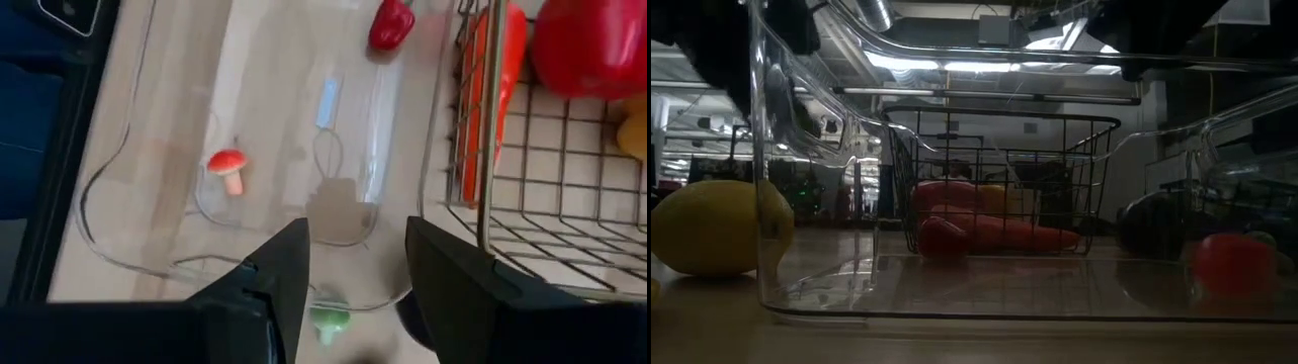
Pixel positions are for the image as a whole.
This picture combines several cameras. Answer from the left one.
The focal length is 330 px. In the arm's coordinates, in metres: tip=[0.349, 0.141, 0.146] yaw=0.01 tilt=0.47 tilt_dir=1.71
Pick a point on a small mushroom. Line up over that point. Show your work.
Small mushroom: pixel (227, 165)
Spot straight below the gripper: (350, 227)
Error right in the image ≈ -0.086 m
Error up in the image ≈ 0.043 m
Image right, in the arm's axes = (cos(yaw), sin(yaw)) = (cos(0.01), sin(0.01)) = (1.000, 0.010)
Image up, in the arm's axes = (-sin(yaw), cos(yaw)) = (-0.010, 1.000)
Move = error right × image right + error up × image up = -0.086 × (1.000, 0.010) + 0.043 × (-0.010, 1.000) = (-0.086, 0.042) m
Target = tip + move = (0.349, 0.141) + (-0.086, 0.042) = (0.263, 0.183) m
Length of the move = √((-0.086)² + 0.042²) = 0.096 m
Lined up before moving (within 0.02 m)? 0.096 ≥ 0.02, so no
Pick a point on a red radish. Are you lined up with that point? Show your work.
Red radish: pixel (390, 25)
Spot straight below the gripper: (350, 227)
Error right in the image ≈ 0.029 m
Error up in the image ≈ 0.147 m
Image right, in the arm's axes = (cos(yaw), sin(yaw)) = (cos(0.01), sin(0.01)) = (1.000, 0.010)
Image up, in the arm's axes = (-sin(yaw), cos(yaw)) = (-0.010, 1.000)
Move = error right × image right + error up × image up = 0.029 × (1.000, 0.010) + 0.147 × (-0.010, 1.000) = (0.028, 0.147) m
Target = tip + move = (0.349, 0.141) + (0.028, 0.147) = (0.377, 0.288) m
Length of the move = √(0.028² + 0.147²) = 0.150 m
Lined up (within 0.02 m)? 0.150 ≥ 0.02, so no
